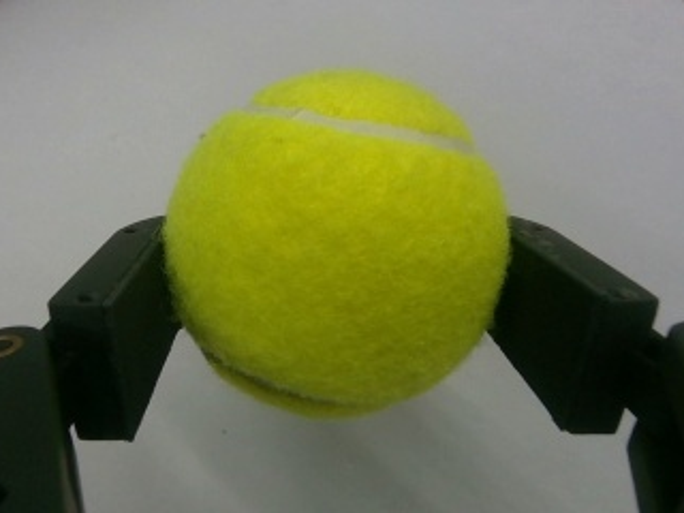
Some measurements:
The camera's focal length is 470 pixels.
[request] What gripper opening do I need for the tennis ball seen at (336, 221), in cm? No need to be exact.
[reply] 6
